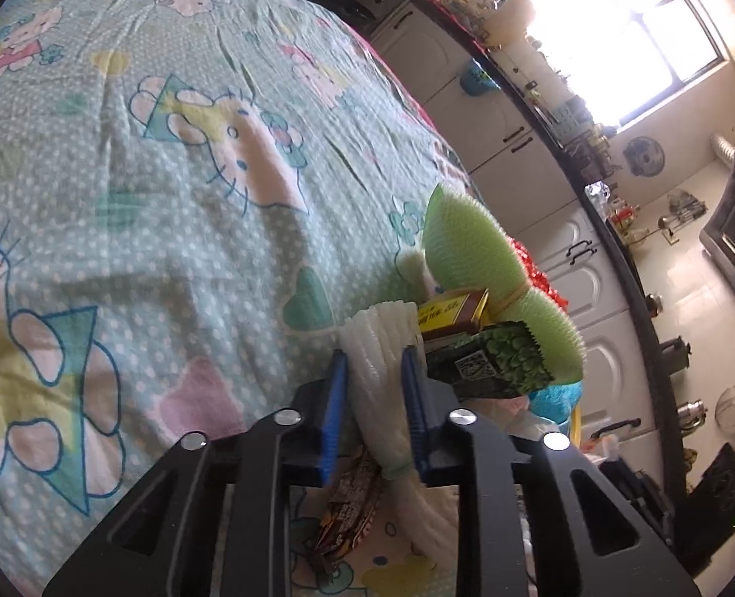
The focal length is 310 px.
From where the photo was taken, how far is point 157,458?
73 mm

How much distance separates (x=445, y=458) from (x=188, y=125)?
7.26 inches

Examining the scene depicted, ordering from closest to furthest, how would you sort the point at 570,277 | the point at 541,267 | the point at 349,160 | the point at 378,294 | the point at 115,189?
the point at 115,189
the point at 378,294
the point at 349,160
the point at 570,277
the point at 541,267

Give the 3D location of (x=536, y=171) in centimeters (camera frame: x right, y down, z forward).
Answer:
(81.6, -60.4, 123.4)

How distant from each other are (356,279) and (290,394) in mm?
75

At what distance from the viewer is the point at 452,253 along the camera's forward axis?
0.150 metres

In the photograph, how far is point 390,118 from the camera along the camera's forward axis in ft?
0.974

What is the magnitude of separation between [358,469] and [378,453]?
12mm

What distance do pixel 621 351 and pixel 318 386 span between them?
2.768 feet

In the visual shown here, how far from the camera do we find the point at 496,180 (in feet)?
4.449

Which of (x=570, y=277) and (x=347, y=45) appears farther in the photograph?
(x=570, y=277)

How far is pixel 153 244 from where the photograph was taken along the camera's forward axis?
98mm

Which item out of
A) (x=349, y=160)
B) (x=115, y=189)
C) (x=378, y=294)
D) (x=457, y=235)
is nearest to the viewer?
(x=115, y=189)

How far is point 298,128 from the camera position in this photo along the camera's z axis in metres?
0.186

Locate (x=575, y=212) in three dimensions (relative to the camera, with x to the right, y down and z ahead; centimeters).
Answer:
(98.7, -39.8, 117.9)

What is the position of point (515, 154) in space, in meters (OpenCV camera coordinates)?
(0.701, -0.679, 1.226)

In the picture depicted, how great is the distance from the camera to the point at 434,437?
0.074 meters

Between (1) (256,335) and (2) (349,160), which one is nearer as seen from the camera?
(1) (256,335)

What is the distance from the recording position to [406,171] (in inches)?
10.41

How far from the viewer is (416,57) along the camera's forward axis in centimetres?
109.3

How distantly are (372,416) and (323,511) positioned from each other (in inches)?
1.75

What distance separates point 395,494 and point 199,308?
4.28 inches

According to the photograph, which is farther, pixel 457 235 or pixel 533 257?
pixel 533 257
